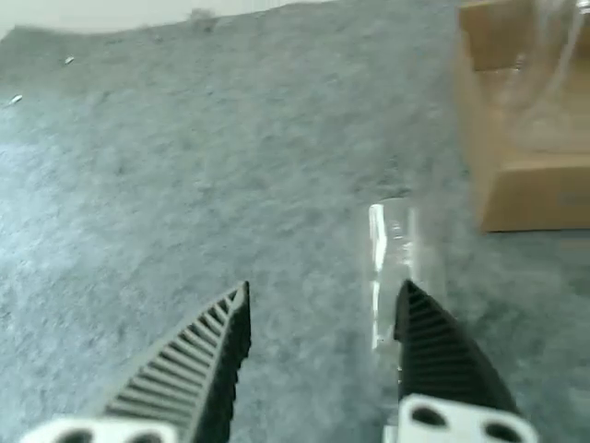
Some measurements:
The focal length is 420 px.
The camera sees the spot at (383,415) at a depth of 7.0 inches.
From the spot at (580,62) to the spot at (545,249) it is 5.2 inches.
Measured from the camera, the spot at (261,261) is 9.1 inches away.
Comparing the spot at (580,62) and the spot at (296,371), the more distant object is the spot at (580,62).
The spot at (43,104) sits 13.9 inches from the camera.
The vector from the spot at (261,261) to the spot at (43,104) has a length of 10.2 inches.
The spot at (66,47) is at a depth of 15.4 inches.
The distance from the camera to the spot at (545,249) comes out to 7.9 inches.
